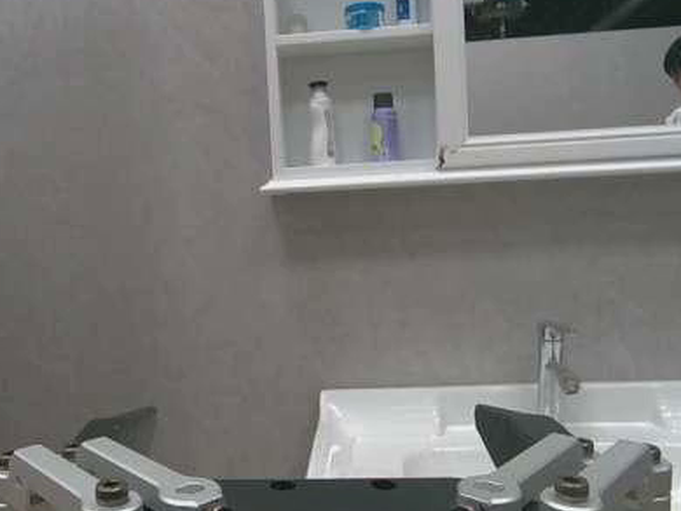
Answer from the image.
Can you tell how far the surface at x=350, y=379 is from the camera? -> About 261 millimetres.
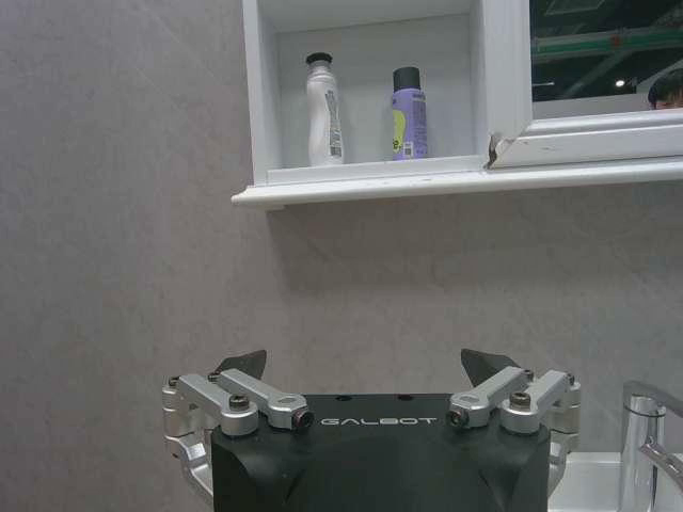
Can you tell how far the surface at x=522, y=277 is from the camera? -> About 443 millimetres.
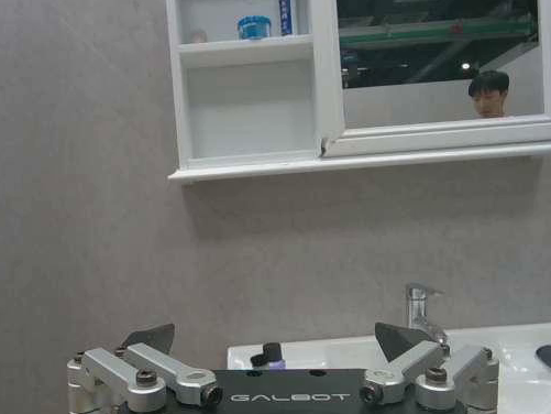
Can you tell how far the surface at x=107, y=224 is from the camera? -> About 912 millimetres.
